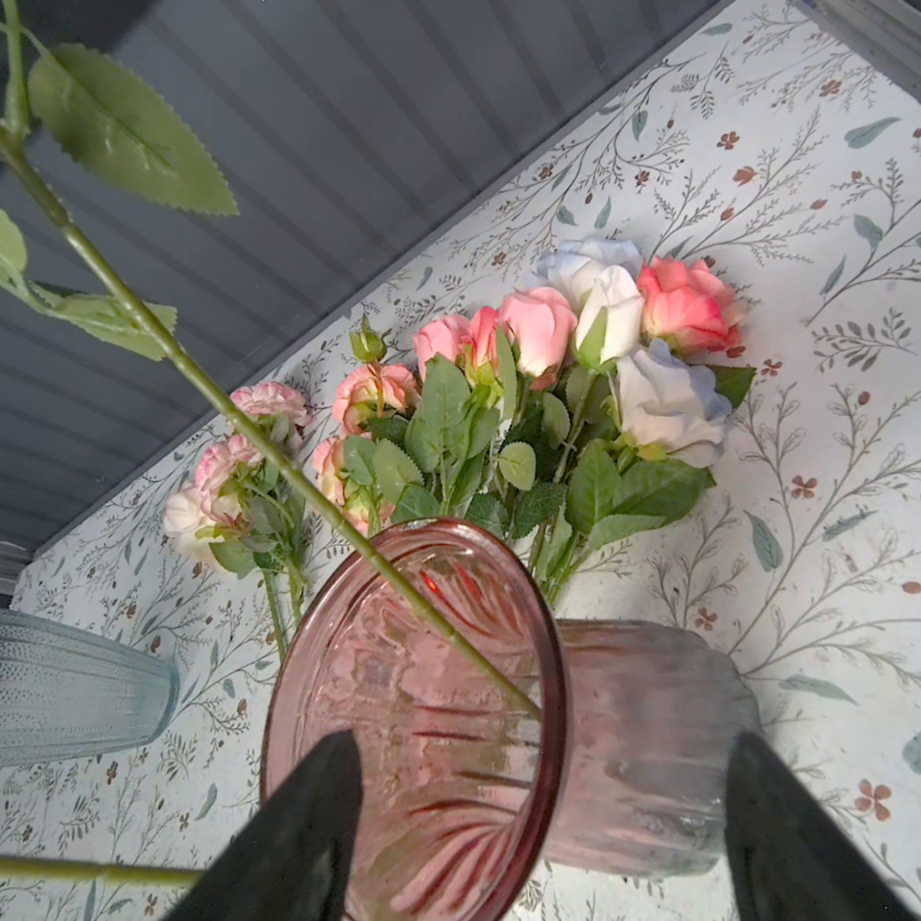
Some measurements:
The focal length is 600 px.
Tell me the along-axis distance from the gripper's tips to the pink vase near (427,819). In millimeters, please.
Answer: 47 millimeters
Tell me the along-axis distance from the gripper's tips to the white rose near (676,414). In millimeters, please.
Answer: 236 millimeters
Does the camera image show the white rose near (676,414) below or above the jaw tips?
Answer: Above
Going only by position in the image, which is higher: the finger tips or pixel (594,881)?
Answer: The finger tips
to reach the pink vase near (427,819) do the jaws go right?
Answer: No
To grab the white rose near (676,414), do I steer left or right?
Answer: Right
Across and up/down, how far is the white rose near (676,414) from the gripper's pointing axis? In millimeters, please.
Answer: 78 millimeters to the right / 57 millimeters down
